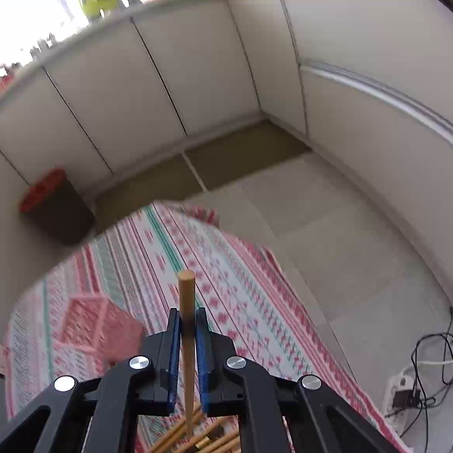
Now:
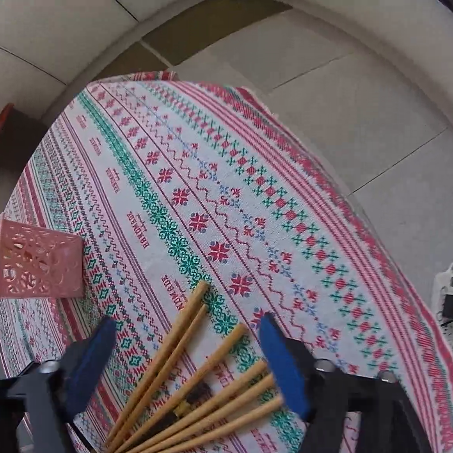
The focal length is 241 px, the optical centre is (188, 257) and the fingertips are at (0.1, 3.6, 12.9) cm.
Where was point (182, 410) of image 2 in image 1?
[202, 443]
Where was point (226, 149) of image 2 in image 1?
[253, 295]
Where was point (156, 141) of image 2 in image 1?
[209, 277]
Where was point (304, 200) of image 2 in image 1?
[292, 330]
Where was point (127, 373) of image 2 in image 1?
[162, 420]
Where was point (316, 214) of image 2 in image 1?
[297, 338]
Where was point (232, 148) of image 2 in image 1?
[257, 295]
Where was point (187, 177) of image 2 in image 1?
[228, 307]
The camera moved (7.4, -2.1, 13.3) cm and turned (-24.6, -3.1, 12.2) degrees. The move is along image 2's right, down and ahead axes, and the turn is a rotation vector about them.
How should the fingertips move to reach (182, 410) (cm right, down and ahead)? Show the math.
In image 1: (202, 443)
Lens distortion: too large to triangulate
Estimated depth: about 16.9 cm
Right of the camera: about -0.5 cm
Down from the camera: about 12.5 cm
Offset = (right, down, depth) - fingertips = (-0.5, 12.5, 16.9) - (0.1, 3.6, 12.9) = (-0.6, 8.9, 4.0) cm
Would the fingertips close on that exact spot? no
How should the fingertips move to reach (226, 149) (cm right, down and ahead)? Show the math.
In image 1: (253, 295)
Lens distortion: significant, but it mostly cancels in the depth
Without the rotation = (253, 295) rotated by (24.6, 3.1, -12.2) degrees = (266, 173)
Disparity in x = 266 - 226 = 40 px
Pixels from centre = 266 - 188 = 78 px
Depth = (focal length * move right - pixels from centre * move ahead) / disparity = (241 * 7.4 - 78 * 13.3) / 40 = (1783.4 - 1037.4) / 40 = 746 / 40 = 18.6 cm
Right of the camera: about 3.2 cm
Down from the camera: about -9.1 cm
Offset = (right, down, depth) - fingertips = (3.2, -9.1, 18.6) - (0.1, 3.6, 12.9) = (3.1, -12.7, 5.7) cm
Would the fingertips close on that exact spot? no
